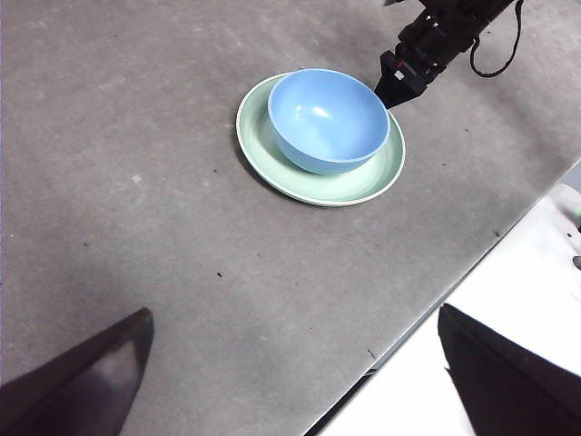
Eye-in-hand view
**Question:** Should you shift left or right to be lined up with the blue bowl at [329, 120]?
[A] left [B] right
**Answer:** [B]

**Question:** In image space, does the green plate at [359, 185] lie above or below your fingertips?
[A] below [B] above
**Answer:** [B]

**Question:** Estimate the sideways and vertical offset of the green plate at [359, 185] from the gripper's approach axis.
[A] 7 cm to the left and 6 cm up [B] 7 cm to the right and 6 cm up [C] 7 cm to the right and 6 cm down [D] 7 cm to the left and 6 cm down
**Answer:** [C]

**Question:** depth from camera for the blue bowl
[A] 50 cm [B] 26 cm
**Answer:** [A]

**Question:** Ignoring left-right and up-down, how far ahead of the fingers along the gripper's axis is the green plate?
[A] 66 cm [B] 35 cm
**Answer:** [B]

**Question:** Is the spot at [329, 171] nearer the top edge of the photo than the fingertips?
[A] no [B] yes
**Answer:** [B]

